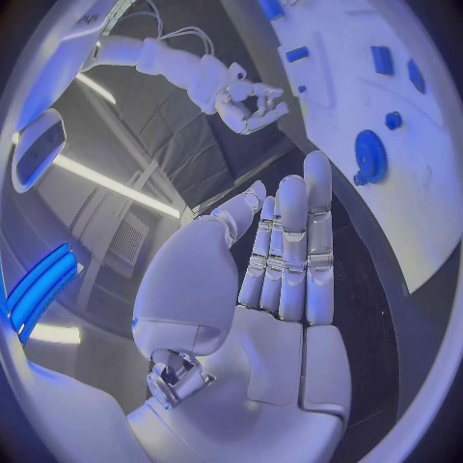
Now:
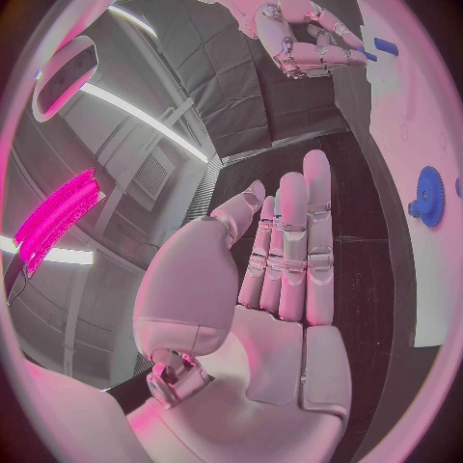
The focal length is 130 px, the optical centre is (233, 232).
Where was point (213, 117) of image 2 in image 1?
[178, 173]
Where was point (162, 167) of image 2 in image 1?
[136, 231]
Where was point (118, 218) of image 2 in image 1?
[98, 291]
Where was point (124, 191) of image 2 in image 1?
[102, 262]
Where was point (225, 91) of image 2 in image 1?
[184, 146]
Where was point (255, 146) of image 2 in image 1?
[220, 188]
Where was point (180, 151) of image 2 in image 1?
[152, 213]
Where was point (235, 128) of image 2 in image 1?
[199, 179]
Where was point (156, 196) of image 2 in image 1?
[134, 261]
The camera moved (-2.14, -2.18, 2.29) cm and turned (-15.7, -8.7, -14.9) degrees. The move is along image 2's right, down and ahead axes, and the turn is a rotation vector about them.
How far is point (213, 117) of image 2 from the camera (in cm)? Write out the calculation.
In image 1: (178, 173)
Lens distortion: too large to triangulate
Depth ≈ 100.3 cm
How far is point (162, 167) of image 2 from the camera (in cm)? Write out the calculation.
In image 1: (136, 231)
Lens distortion: too large to triangulate
Depth ≈ 155.8 cm
